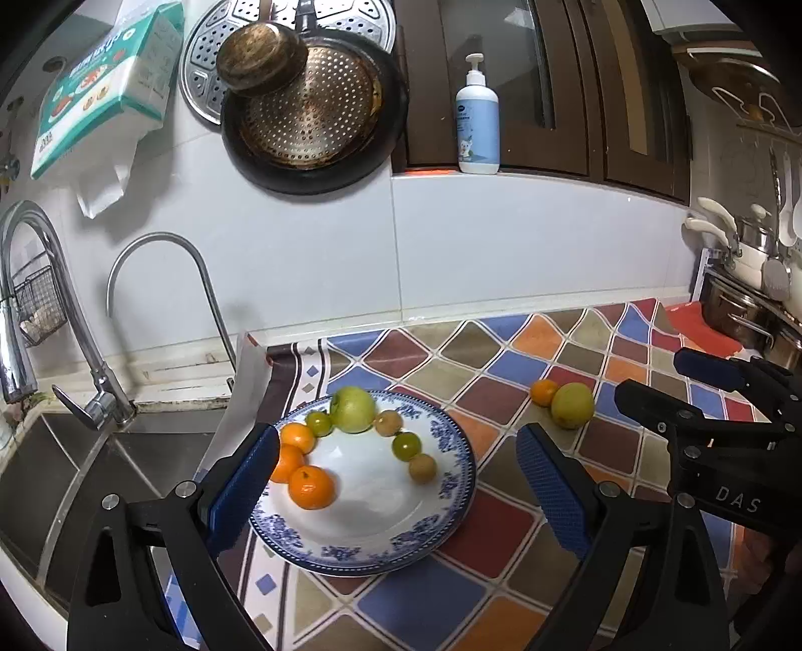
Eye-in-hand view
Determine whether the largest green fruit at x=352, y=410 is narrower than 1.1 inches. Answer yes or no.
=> no
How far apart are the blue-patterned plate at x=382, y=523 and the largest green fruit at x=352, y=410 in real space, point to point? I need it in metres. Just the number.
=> 0.115
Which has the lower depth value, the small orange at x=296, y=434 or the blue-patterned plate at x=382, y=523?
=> blue-patterned plate
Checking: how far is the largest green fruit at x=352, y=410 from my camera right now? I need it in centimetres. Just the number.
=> 29.5
